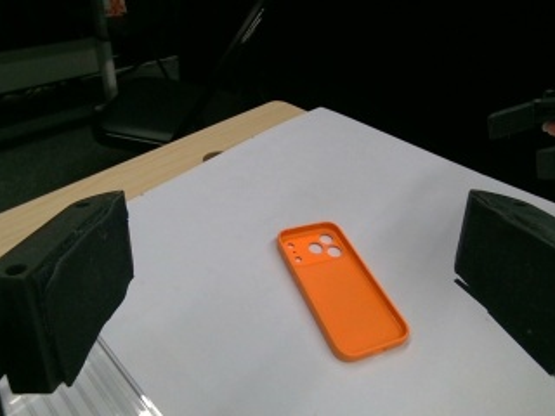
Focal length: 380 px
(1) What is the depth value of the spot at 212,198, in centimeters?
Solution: Its depth is about 45.5cm.
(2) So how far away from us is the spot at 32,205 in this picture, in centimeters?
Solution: 43.6cm or so.
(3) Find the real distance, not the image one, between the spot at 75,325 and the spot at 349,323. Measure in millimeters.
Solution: My estimate is 302mm.
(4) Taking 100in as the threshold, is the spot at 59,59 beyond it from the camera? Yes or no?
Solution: no
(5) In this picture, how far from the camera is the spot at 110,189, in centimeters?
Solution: It's about 47.8cm away.
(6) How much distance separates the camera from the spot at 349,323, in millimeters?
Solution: Looks like 343mm.
